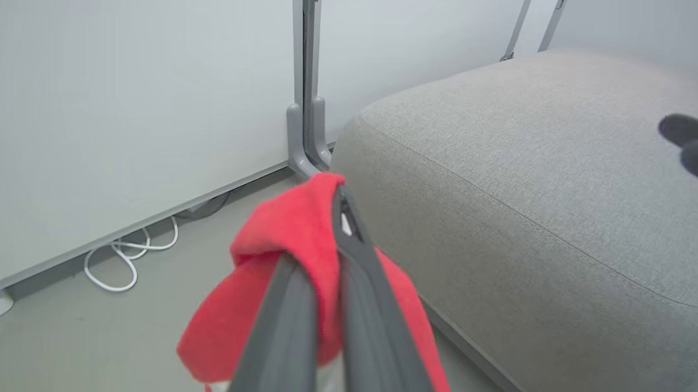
Question: How far is the spot at pixel 592,293 from where the picture was taken, in centimeters?
Answer: 32.0

Question: From the camera, how far is the spot at pixel 676,278, in centimeters?
Answer: 30.0

Question: Range to the spot at pixel 589,342, in centimeters?
Answer: 32.8

Question: distance camera the spot at pixel 131,119
Use centimeters.
Answer: 52.8

Question: Determine the distance from the spot at pixel 592,293 to the spot at pixel 156,54. Use centimeters.
Answer: 69.0

